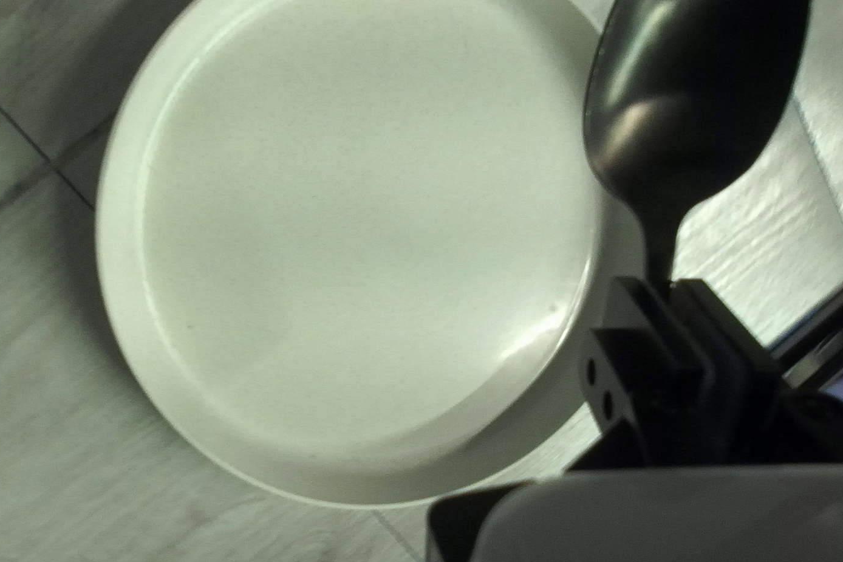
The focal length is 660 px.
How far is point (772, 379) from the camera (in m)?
0.119
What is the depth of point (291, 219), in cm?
28.6
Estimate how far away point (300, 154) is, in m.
0.281
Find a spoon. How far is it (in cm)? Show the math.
Position in the image: (691, 98)
Edge pixels: (584, 102), (764, 148)
Span in pixels = sqrt((764 - 584)^2 + (148 - 102)^2) = 186 px
Actual span: about 4.0 cm
Depth = focal length * actual span / span in pixels = 660 * 4.0 / 186 = 14.2 cm
